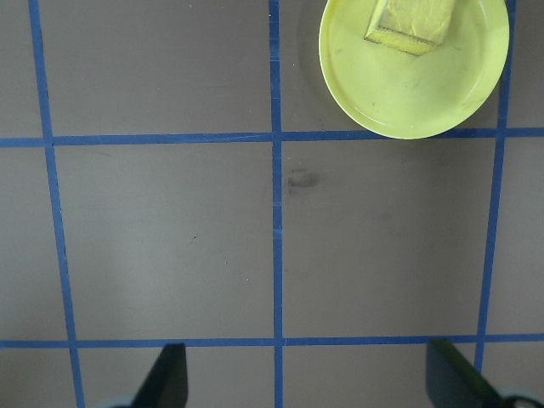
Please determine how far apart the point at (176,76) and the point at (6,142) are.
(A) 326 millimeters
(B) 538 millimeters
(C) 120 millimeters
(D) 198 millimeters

D

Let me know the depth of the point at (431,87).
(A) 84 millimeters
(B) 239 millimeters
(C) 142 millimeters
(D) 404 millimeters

D

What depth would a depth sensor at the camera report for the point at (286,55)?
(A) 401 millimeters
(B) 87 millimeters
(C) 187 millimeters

A

